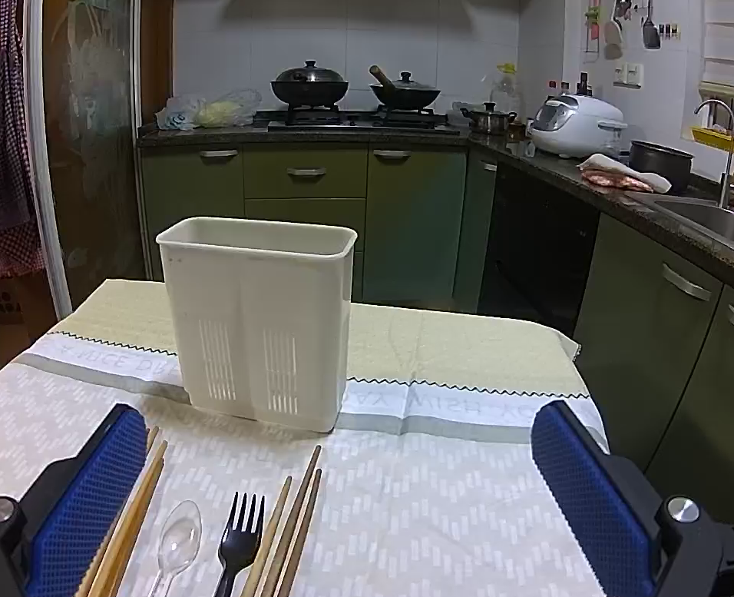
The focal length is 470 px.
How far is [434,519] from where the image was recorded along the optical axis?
30.1 centimetres

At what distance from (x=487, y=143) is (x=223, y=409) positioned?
155.7cm

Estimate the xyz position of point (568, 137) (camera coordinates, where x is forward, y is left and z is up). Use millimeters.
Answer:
(1352, -650, 505)

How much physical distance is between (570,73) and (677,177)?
0.95 m

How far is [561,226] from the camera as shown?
1.16 m

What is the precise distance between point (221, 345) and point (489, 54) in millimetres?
2298

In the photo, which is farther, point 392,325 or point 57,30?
point 57,30

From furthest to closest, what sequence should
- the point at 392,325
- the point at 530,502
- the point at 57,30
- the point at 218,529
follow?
the point at 57,30, the point at 392,325, the point at 530,502, the point at 218,529

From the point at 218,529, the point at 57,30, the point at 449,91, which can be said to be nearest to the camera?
the point at 218,529

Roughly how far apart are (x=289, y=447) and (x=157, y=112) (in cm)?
189.4

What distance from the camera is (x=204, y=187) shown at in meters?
1.70

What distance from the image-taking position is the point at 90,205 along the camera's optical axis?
4.049 feet

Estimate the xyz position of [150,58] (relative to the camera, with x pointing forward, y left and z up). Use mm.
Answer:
(1632, 884, 993)

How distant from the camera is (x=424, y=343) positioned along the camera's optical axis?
51.7 cm

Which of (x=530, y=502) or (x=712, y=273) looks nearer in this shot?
(x=530, y=502)

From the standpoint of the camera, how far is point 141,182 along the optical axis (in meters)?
1.65

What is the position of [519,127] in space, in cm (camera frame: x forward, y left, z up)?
(206.6, -73.5, 80.3)

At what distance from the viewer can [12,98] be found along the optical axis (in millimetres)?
914

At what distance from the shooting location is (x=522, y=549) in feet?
0.90

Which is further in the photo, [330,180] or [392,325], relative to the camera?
[330,180]

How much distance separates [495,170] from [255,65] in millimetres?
1247

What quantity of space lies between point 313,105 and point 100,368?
162.0 centimetres

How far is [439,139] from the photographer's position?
1.74 metres
